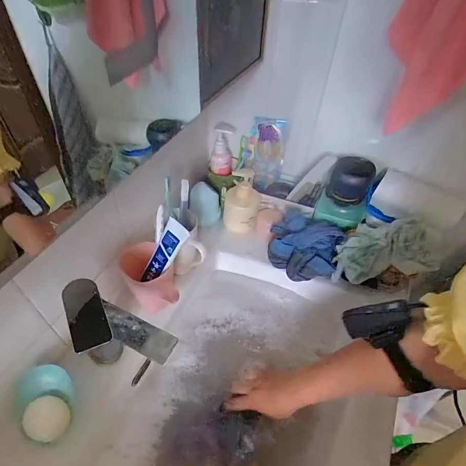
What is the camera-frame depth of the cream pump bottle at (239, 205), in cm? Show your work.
Edge pixels: (250, 170), (230, 232)
True size across the view ≈ 13.9 cm
Size in the image = √((250 − 230)² + (232 − 170)²) = 65 px
Focal length ≈ 310 px
Depth = focal length × true size ÷ size in the image = 310 × 13.9 ÷ 65 = 66.3 cm
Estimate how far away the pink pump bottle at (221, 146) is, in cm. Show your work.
Edge pixels: (225, 122), (220, 176)
True size across the view ≈ 12.2 cm
Size in the image = √((225 − 220)² + (176 − 122)²) = 54 px
Depth = focal length × true size ÷ size in the image = 310 × 12.2 ÷ 54 = 70.0 cm
